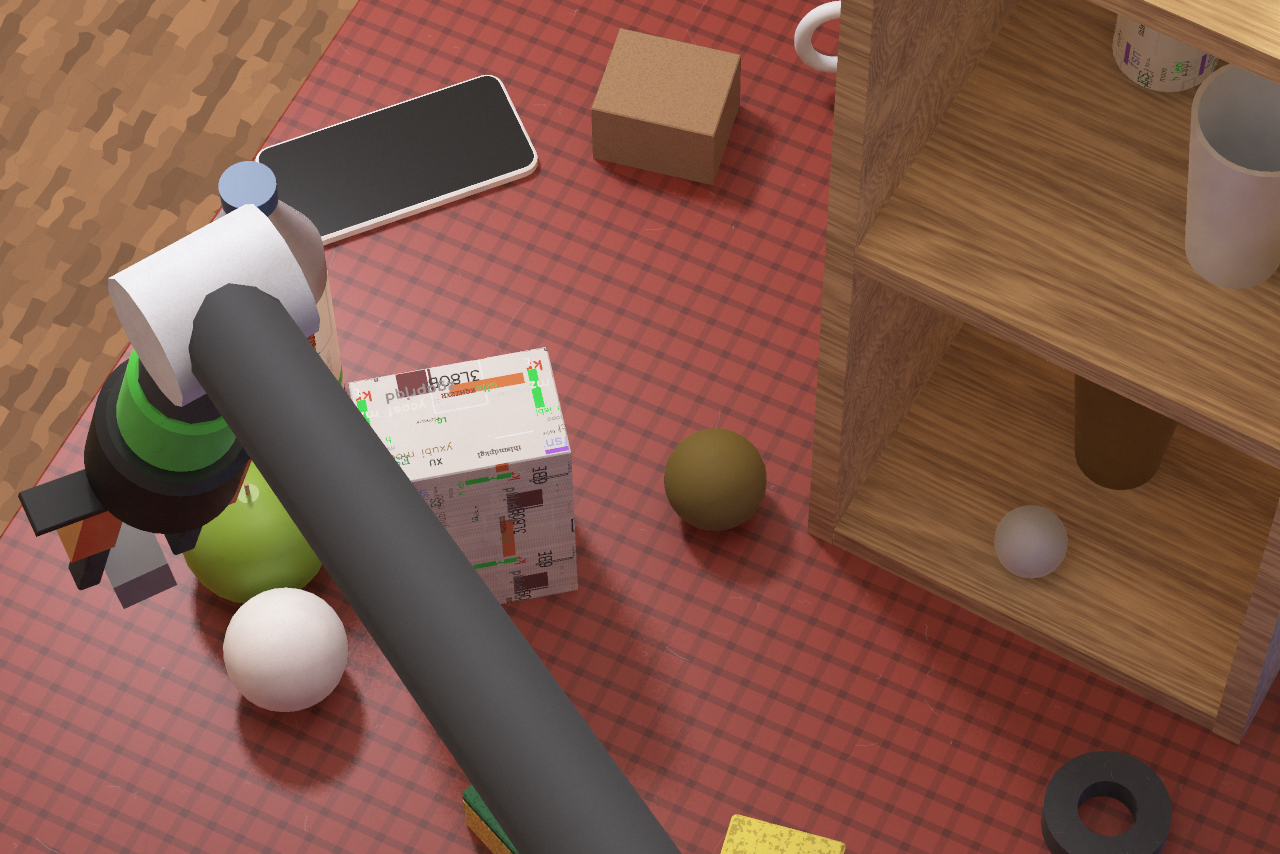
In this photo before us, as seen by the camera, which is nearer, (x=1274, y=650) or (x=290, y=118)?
(x=1274, y=650)

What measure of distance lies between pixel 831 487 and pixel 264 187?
347 mm

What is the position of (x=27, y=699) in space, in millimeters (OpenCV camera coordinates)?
(-332, 148, 1962)

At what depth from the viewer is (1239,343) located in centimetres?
172.7

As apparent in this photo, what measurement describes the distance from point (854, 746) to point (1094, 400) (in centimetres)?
22.6

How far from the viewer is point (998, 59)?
181.4 cm

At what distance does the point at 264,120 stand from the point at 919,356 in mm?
1254

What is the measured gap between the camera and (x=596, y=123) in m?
2.110

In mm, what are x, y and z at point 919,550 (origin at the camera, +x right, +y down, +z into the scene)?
(154, 68, 1986)

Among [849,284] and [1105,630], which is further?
[1105,630]

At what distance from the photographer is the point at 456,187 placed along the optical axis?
212.2 cm

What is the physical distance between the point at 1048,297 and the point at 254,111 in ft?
4.943

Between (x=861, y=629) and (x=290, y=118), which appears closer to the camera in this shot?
(x=861, y=629)

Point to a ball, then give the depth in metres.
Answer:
[285, 649], 1.905 metres

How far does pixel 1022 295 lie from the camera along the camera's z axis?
1742 millimetres

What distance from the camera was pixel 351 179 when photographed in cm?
212.6

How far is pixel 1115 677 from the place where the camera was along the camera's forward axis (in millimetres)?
1956

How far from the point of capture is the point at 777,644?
1.975 m
